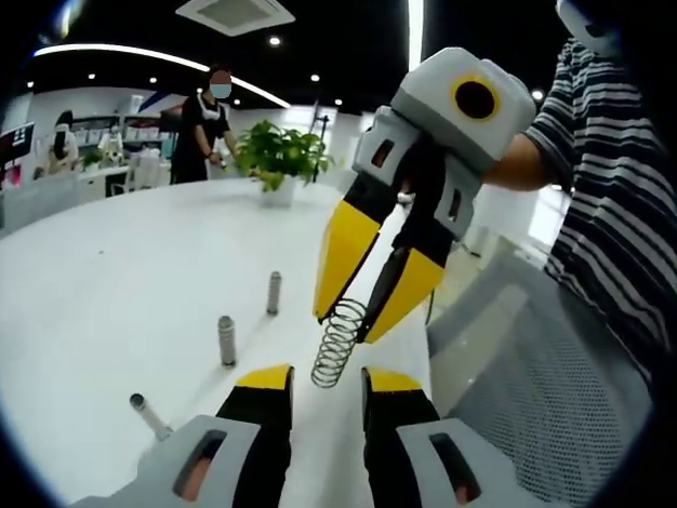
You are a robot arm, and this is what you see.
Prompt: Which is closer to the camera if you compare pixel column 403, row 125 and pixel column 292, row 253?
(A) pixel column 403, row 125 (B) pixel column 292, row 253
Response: A

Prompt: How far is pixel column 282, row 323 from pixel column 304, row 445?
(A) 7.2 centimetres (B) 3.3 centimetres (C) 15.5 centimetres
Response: C

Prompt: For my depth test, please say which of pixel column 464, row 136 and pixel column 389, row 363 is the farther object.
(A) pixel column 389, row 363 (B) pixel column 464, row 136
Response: A

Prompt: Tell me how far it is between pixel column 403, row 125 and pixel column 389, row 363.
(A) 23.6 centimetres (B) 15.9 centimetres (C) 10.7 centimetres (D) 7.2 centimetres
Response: A

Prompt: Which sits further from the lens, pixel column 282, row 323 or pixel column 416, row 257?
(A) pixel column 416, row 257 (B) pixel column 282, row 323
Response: B

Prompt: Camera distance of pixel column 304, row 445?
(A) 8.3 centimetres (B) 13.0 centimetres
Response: B

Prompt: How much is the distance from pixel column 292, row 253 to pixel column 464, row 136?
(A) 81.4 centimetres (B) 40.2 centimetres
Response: B

